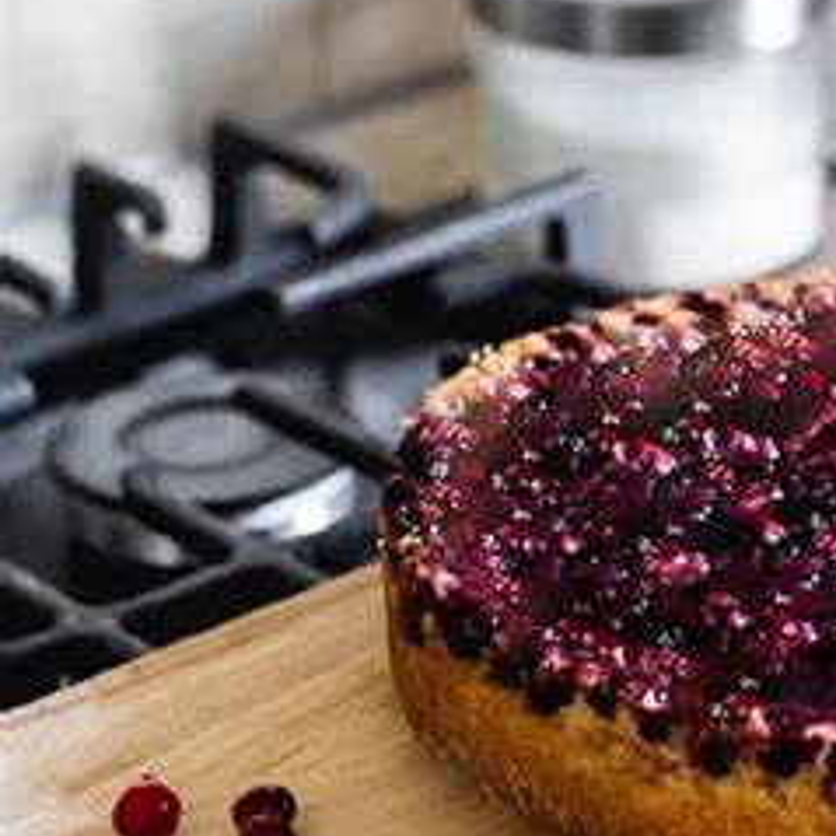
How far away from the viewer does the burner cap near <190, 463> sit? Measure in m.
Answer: 1.67
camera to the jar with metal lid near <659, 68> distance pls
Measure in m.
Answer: 1.79
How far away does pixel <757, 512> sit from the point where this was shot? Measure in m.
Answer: 1.45
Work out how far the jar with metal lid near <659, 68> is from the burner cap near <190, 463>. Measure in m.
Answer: 0.21
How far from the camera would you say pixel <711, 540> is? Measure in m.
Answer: 1.45
